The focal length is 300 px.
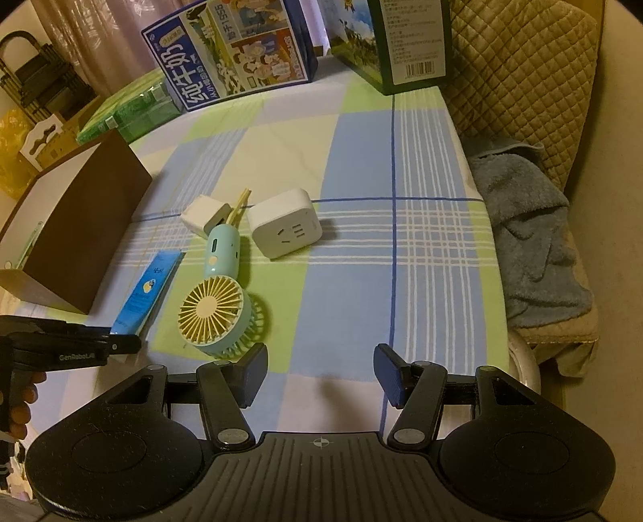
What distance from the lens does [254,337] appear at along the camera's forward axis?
24.2 cm

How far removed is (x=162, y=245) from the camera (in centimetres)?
33.3

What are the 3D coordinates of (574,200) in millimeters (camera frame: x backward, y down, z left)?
(-614, -220, -722)

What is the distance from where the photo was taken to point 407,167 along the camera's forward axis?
30.3cm

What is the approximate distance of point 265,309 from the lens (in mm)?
255

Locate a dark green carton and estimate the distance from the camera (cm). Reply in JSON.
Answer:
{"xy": [402, 36], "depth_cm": 30.2}

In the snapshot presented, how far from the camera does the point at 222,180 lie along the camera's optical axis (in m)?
0.366

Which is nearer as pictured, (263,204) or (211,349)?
(211,349)

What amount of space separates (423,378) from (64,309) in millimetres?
469

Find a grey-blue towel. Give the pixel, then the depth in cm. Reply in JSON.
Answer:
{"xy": [530, 233], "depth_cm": 49.5}

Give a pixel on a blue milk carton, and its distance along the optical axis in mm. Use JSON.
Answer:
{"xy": [233, 48], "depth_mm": 399}

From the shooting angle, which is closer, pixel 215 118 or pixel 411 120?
pixel 411 120

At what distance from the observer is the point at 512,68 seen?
1.324ft

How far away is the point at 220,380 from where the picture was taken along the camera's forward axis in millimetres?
83

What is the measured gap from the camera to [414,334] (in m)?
0.214

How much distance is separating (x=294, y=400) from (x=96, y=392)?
236 millimetres

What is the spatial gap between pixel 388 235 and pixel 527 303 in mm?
402

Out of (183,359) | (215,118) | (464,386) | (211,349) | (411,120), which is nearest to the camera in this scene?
(464,386)

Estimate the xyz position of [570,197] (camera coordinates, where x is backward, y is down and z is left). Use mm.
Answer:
(-627, -231, -721)

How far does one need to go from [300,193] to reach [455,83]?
476mm
